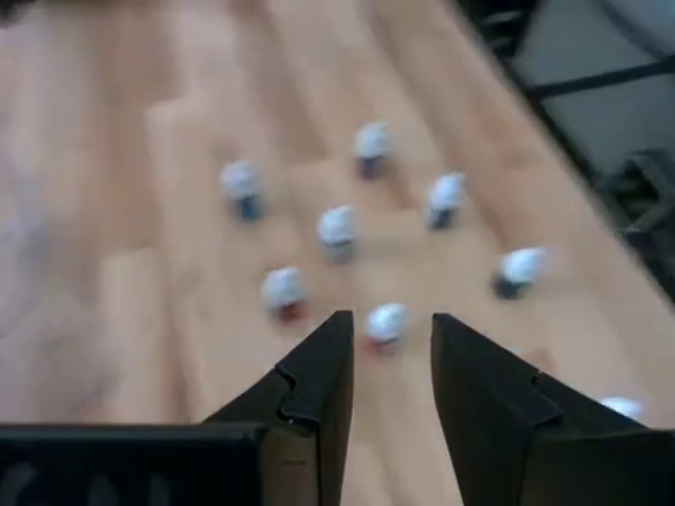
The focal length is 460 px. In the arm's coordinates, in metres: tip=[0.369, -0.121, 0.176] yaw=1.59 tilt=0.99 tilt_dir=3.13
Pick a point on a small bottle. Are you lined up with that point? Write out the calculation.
Small bottle: at (446, 191)
Going straight down, the gripper lands at: (366, 477)
Offset right in the picture ≈ 0.052 m
Offset up in the picture ≈ 0.163 m
Picture right, in the arm's axes = (cos(yaw), sin(yaw)) = (cos(1.59), sin(1.59)) = (-0.019, 1.000)
Picture up, in the arm's axes = (-sin(yaw), cos(yaw)) = (-1.000, -0.019)
Move = offset right * picture right + offset up * picture up = 0.052 * (-0.019, 1.000) + 0.163 * (-1.000, -0.019) = (-0.164, 0.049) m
Target = tip + move = (0.369, -0.121) + (-0.164, 0.049) = (0.205, -0.072) m
Distance to move = sqrt((-0.164)^2 + 0.049^2) = 0.171 m
Lined up (within 0.02 m)? 0.171 >= 0.02, so no
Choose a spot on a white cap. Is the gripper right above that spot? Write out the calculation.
White cap: at (521, 262)
Going straight down, the gripper lands at: (366, 477)
Offset right in the picture ≈ 0.091 m
Offset up in the picture ≈ 0.108 m
Picture right, in the arm's axes = (cos(yaw), sin(yaw)) = (cos(1.59), sin(1.59)) = (-0.019, 1.000)
Picture up, in the arm's axes = (-sin(yaw), cos(yaw)) = (-1.000, -0.019)
Move = offset right * picture right + offset up * picture up = 0.091 * (-0.019, 1.000) + 0.108 * (-1.000, -0.019) = (-0.110, 0.089) m
Target = tip + move = (0.369, -0.121) + (-0.110, 0.089) = (0.259, -0.032) m
Distance to move = sqrt((-0.110)^2 + 0.089^2) = 0.141 m
Lined up (within 0.02 m)? 0.141 >= 0.02, so no
